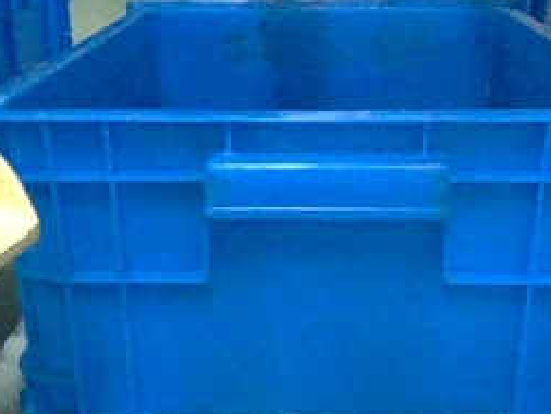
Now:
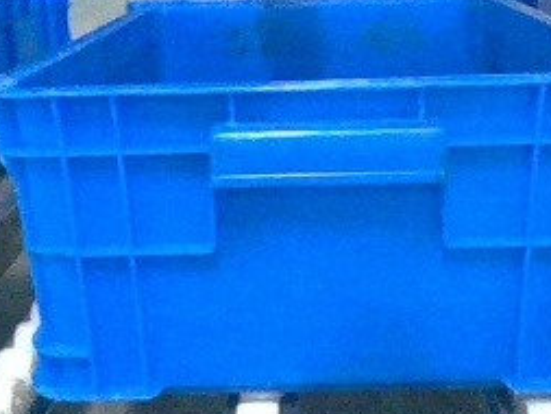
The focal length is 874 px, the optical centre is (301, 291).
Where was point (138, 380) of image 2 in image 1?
[126, 407]
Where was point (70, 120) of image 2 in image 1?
[61, 144]
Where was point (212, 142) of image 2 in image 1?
[207, 171]
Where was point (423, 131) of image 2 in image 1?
[426, 167]
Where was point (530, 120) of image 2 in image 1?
[536, 158]
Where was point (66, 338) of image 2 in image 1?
[53, 364]
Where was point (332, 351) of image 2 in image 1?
[325, 384]
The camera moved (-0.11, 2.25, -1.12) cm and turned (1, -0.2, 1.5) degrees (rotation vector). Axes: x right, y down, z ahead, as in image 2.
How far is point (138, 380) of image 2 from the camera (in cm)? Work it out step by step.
Same point in image 1: (126, 407)
Lens distortion: small
With the camera's turn undone = (126, 407) rotated by (-1, 0.2, -1.5) degrees = (132, 427)
Shift in y = 427 − 380 = 47 px
Pixels from centre = 427 − 291 = 136 px
Depth = (focal length × move down − pixels from centre × move ahead) / shift = (874 × 2.25 − 136 × (-1.12)) / 47 = (1966.5 − (-152.32)) / 47 = 2118.82 / 47 = 45.1 cm
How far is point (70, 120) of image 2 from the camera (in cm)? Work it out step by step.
Same point in image 1: (61, 144)
Lens distortion: small
With the camera's turn undone = (61, 144) rotated by (-1, 0.2, -1.5) degrees = (61, 166)
Shift in y = 166 − 120 = 46 px
Pixels from centre = 166 − 291 = -125 px
Depth = (focal length × move down − pixels from centre × move ahead) / shift = (874 × 2.25 − (-125) × (-1.12)) / 46 = (1966.5 − 140) / 46 = 1826.5 / 46 = 39.7 cm
